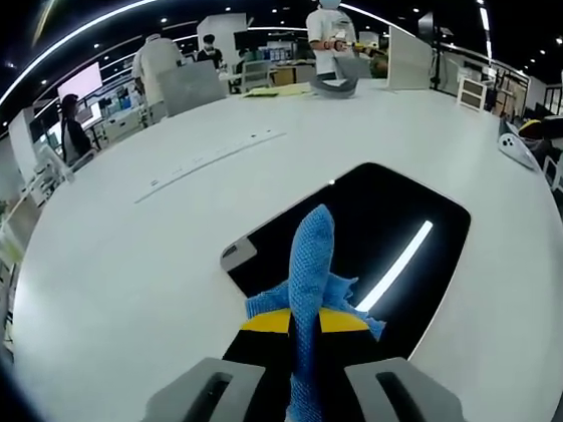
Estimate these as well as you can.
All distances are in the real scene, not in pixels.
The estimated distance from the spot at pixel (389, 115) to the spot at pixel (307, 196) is 16 inches.
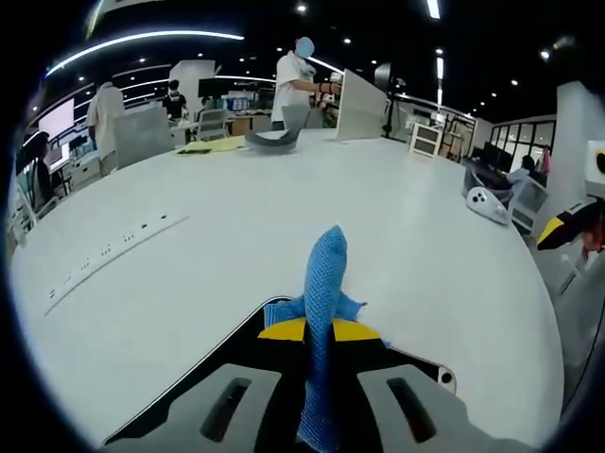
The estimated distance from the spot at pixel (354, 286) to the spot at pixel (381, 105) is 56 inches.
